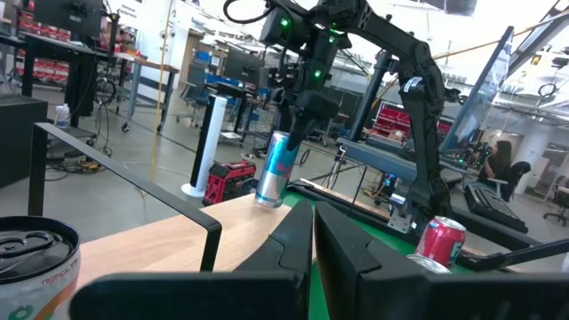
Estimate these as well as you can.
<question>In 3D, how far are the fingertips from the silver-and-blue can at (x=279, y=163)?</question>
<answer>I estimate 39.8 centimeters.</answer>
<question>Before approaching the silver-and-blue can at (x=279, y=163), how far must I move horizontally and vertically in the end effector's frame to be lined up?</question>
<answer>Shift 2.5 centimeters to the left and 11.8 centimeters down.</answer>
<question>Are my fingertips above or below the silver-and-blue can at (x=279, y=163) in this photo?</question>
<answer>The fingertips appear below the silver-and-blue can at (x=279, y=163) in the photo.</answer>
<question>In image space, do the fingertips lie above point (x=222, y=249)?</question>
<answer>Yes.</answer>
